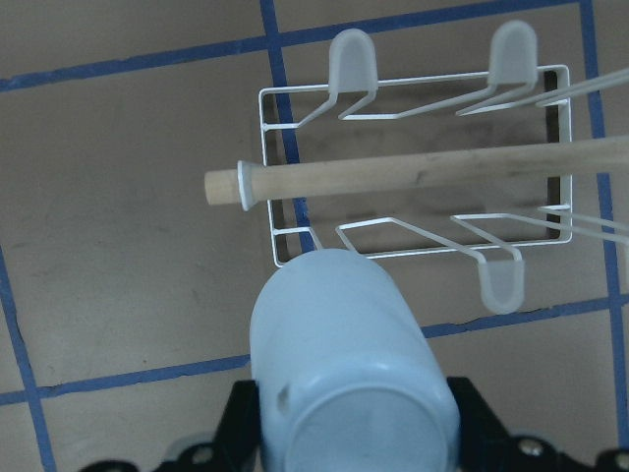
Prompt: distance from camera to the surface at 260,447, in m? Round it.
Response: About 0.13 meters.

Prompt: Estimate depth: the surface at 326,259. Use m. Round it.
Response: About 0.19 meters.

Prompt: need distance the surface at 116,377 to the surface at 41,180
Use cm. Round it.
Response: Close to 17 centimeters.

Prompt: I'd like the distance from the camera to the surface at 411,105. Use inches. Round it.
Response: Its depth is about 14 inches.

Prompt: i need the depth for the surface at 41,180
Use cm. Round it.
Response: The surface at 41,180 sits about 35 centimeters away.

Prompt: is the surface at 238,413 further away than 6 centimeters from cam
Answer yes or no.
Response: yes

